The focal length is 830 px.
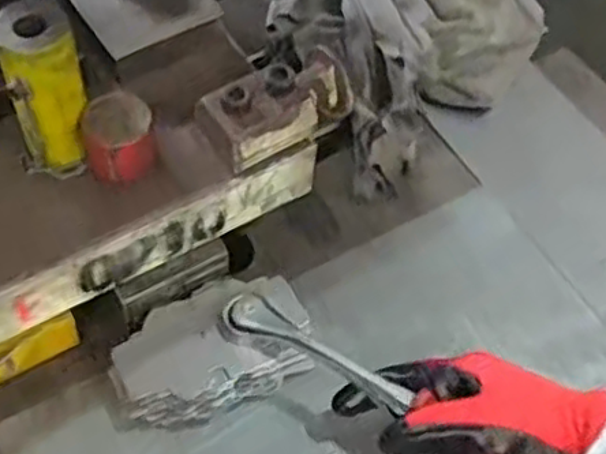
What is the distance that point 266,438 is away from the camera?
53.9cm

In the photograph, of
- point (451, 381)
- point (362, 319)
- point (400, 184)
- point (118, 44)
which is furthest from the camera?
point (400, 184)

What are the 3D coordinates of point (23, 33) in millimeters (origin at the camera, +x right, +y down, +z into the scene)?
(-143, -99, 423)

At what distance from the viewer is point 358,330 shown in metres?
0.598

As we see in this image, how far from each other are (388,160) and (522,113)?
0.137 meters

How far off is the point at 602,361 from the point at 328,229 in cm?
22.1

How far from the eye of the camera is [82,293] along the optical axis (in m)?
0.486

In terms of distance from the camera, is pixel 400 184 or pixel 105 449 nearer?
pixel 105 449

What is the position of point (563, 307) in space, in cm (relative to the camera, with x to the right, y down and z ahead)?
(19.1, 6.0, 61.9)

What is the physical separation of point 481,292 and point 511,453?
0.681 ft

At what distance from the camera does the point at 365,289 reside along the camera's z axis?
2.013 ft

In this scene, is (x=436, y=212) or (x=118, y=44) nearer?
(x=118, y=44)

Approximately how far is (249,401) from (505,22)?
1.343ft

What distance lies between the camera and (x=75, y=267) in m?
0.465

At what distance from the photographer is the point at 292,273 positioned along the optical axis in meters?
0.630

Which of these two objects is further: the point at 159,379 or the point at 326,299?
the point at 326,299

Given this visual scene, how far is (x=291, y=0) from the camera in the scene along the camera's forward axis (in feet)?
2.415

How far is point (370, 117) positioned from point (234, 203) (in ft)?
0.655

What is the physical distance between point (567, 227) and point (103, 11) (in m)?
0.386

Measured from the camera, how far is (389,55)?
690 millimetres

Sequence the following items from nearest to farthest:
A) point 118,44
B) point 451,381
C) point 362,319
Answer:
point 451,381
point 118,44
point 362,319

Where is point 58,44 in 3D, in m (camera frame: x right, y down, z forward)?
(-0.126, -0.094, 0.425)

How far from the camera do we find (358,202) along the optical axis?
2.154 feet
